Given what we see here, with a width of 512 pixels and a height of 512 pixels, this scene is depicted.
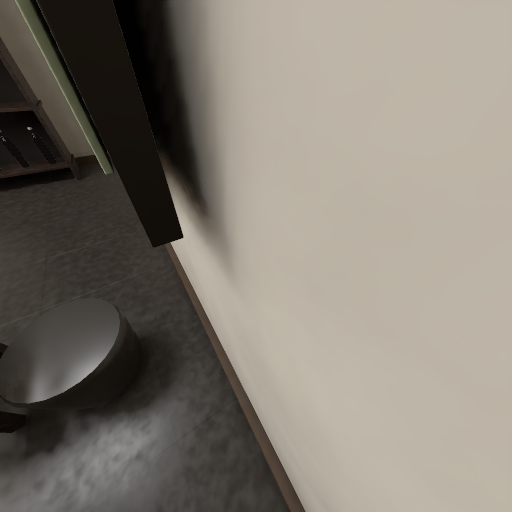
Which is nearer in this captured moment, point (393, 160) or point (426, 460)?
point (393, 160)

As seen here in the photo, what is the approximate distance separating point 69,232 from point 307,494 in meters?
2.232

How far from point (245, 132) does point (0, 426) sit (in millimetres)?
1373

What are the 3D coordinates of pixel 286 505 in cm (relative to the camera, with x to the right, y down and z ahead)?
(10.9, 89.5, 71.3)

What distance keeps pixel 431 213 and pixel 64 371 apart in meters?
1.033

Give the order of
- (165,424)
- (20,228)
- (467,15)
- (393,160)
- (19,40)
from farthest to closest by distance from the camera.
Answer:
(19,40)
(20,228)
(165,424)
(393,160)
(467,15)

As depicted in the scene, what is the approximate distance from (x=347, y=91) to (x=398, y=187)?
42 mm

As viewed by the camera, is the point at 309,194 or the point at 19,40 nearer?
the point at 309,194

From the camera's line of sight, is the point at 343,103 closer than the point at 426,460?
Yes

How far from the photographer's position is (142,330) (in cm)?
113.1

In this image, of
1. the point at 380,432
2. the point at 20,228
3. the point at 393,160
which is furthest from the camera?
the point at 20,228

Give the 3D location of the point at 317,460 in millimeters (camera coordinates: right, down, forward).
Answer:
(94, 312, 304)

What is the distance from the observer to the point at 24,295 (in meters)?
1.260

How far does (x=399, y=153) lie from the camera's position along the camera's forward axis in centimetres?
6.9

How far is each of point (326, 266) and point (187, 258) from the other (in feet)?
2.622

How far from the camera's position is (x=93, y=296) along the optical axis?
127.1 cm

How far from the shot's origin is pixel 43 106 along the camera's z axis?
2.164 meters

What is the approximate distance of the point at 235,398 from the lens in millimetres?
926

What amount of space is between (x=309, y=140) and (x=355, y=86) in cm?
2.8

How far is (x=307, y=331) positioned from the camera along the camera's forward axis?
17.6cm

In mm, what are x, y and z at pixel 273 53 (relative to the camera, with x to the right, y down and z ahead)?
(9, -100, 98)

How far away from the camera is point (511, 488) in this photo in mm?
79

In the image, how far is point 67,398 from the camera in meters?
0.663
